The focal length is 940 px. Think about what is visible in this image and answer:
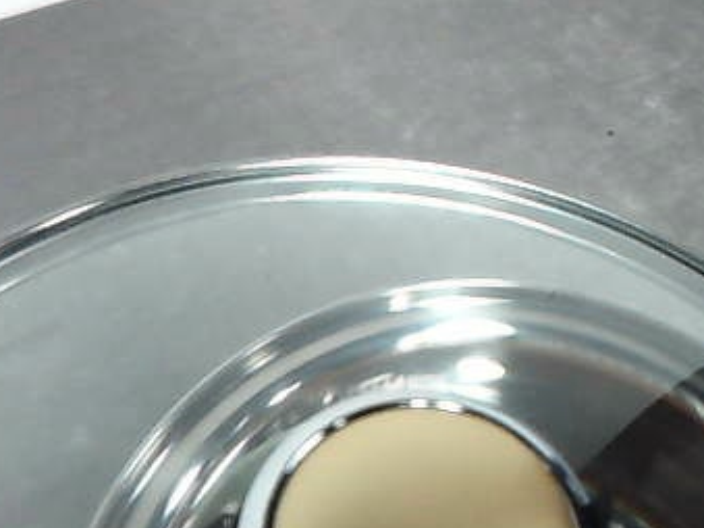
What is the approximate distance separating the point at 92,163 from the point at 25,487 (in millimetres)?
231

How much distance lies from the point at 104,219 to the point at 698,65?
507mm

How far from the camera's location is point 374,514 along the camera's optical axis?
10.5cm

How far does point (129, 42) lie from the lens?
2.181 feet

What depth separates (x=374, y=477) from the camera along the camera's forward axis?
0.355 ft

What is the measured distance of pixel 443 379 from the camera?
204mm

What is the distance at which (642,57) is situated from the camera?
24.56 inches

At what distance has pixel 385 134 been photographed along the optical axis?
0.590 meters

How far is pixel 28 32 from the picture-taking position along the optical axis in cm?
67.9

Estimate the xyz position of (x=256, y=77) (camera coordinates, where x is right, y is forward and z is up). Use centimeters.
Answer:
(-6.1, 63.2, 12.0)

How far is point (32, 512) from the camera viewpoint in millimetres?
421

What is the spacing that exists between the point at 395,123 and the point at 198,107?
0.416 feet

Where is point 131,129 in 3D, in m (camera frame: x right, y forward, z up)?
(-0.136, 0.608, 0.082)

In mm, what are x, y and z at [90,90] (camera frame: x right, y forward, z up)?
(-167, 635, 111)

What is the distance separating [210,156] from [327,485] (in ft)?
1.622

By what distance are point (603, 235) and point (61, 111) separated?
48.6 centimetres

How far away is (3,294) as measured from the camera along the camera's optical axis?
0.206 meters

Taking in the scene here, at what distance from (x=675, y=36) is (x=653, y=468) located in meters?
0.516
